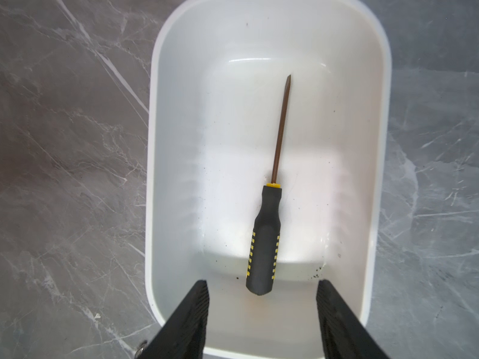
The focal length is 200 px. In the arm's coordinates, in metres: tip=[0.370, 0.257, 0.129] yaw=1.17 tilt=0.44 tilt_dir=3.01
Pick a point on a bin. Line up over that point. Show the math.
Bin: pixel (379, 125)
Going straight down, the gripper lands at: (277, 231)
Error right in the image ~ 0.069 m
Error up in the image ~ 0.079 m
Image right, in the arm's axes = (cos(yaw), sin(yaw)) = (cos(1.17), sin(1.17)) = (0.390, 0.921)
Image up, in the arm's axes = (-sin(yaw), cos(yaw)) = (-0.921, 0.390)
Move = error right * image right + error up * image up = 0.069 * (0.390, 0.921) + 0.079 * (-0.921, 0.390) = (-0.046, 0.094) m
New position = tip + move = (0.370, 0.257) + (-0.046, 0.094) = (0.324, 0.351) m
Length of the move = sqrt((-0.046)**2 + 0.094**2) = 0.105 m
Lined up already (within 0.02 m)? 0.105 >= 0.02, so no
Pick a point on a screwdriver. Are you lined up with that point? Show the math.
Screwdriver: pixel (264, 238)
Going straight down, the gripper lands at: (277, 231)
Error right in the image ~ -0.011 m
Error up in the image ~ -0.005 m
Image right, in the arm's axes = (cos(yaw), sin(yaw)) = (cos(1.17), sin(1.17)) = (0.390, 0.921)
Image up, in the arm's axes = (-sin(yaw), cos(yaw)) = (-0.921, 0.390)
Move = error right * image right + error up * image up = -0.011 * (0.390, 0.921) + (-0.005) * (-0.921, 0.390) = (0.000, -0.012) m
New position = tip + move = (0.370, 0.257) + (0.000, -0.012) = (0.370, 0.245) m
Length of the move = sqrt(0.000**2 + (-0.012)**2) = 0.012 m
Lined up (within 0.02 m)? 0.012 < 0.02, so yes
